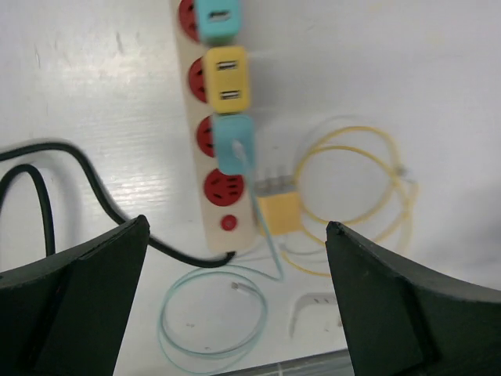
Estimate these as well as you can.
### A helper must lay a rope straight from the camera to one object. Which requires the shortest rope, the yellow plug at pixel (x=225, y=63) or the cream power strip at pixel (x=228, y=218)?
The yellow plug

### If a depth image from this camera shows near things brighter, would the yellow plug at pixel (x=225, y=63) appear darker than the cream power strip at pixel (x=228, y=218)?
No

